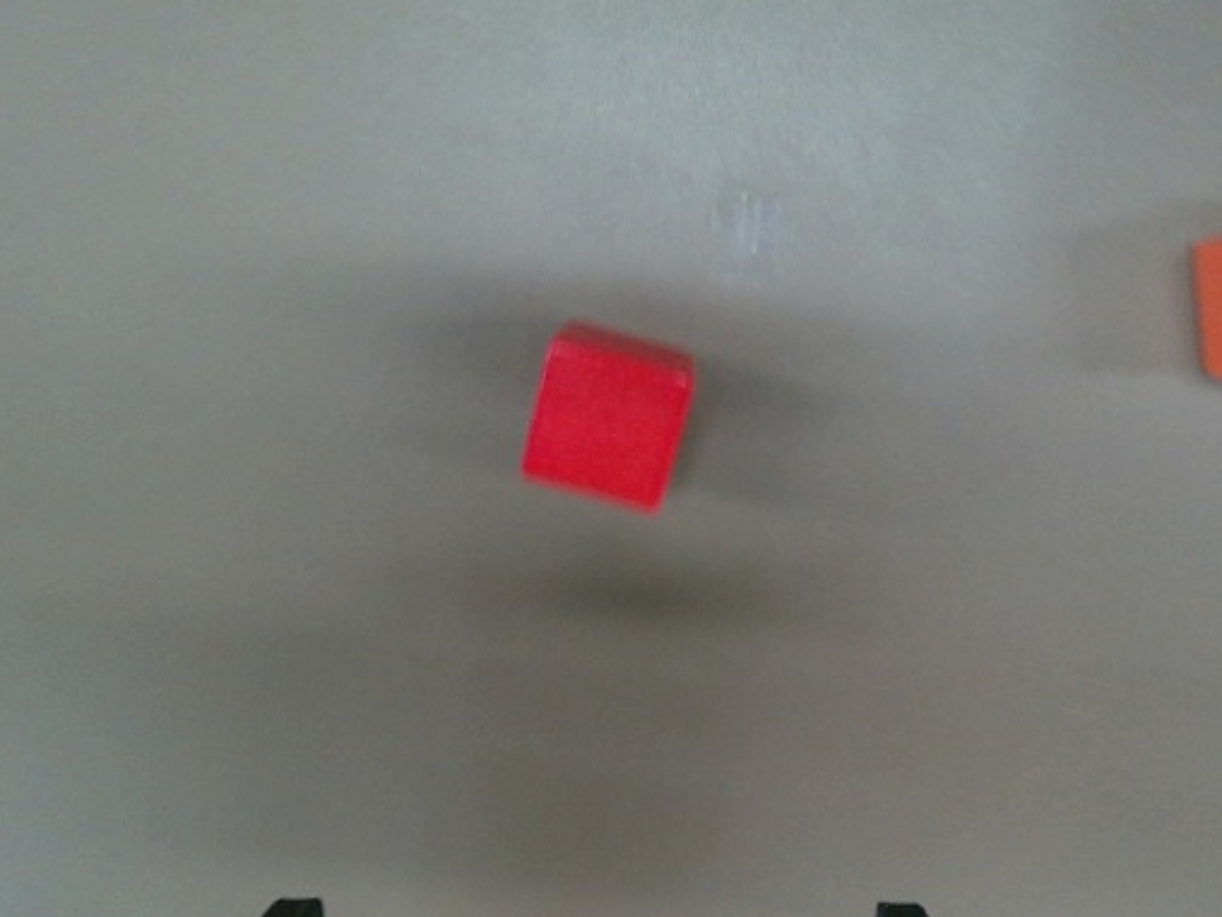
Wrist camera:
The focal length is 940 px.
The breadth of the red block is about 5.4 cm.
